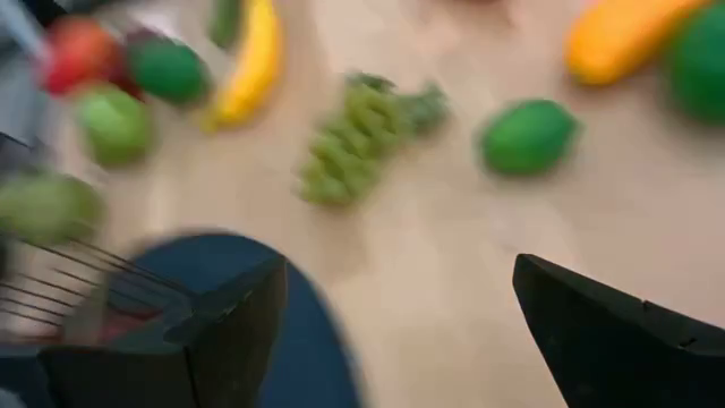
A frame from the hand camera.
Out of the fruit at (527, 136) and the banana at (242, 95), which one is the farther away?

The banana

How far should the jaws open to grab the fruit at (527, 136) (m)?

0.06 metres

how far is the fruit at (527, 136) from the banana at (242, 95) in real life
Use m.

0.28 metres

